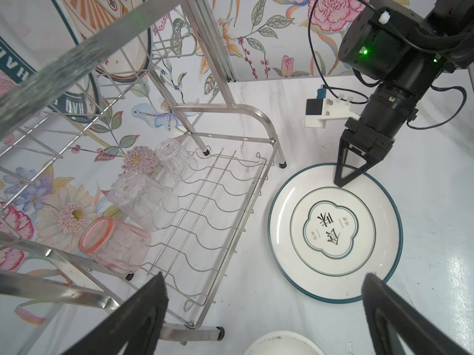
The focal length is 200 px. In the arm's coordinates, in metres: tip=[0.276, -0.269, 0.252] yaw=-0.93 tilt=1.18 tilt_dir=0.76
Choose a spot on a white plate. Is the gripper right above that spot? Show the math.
White plate: at (333, 228)
Going straight down, the gripper lands at: (313, 328)
Error right in the picture ≈ 0.057 m
Error up in the picture ≈ 0.128 m
Picture right, in the arm's axes = (cos(yaw), sin(yaw)) = (cos(-0.93), sin(-0.93)) = (0.598, -0.802)
Picture up, in the arm's axes = (-sin(yaw), cos(yaw)) = (0.802, 0.598)
Move = error right · picture right + error up · picture up = 0.057 · (0.598, -0.802) + 0.128 · (0.802, 0.598) = (0.137, 0.031) m
New position = tip + move = (0.276, -0.269) + (0.137, 0.031) = (0.413, -0.238) m
Distance to move = √(0.137² + 0.031²) = 0.140 m
Lined up (within 0.02 m)? 0.140 ≥ 0.02, so no
